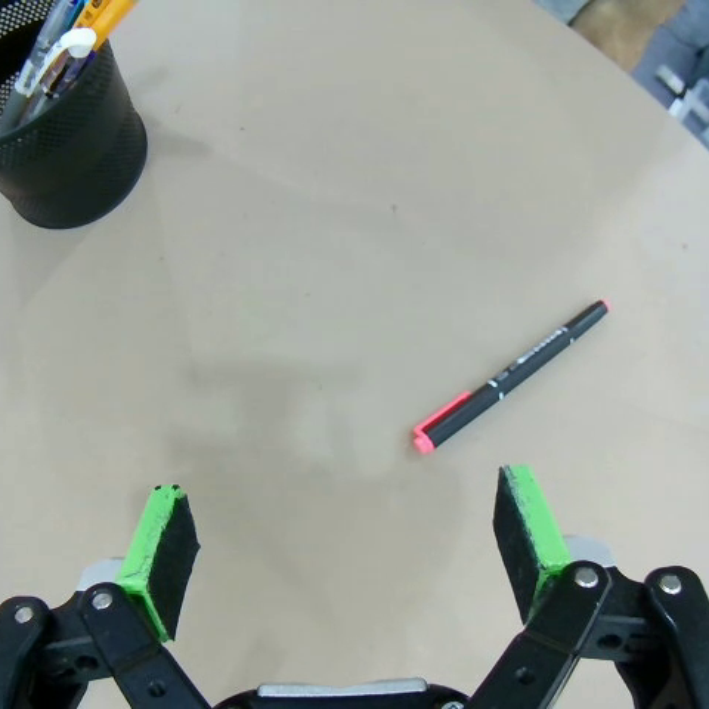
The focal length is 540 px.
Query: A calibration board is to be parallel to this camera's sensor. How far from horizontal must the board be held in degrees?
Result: 12
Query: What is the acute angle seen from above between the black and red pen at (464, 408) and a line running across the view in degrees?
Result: 34
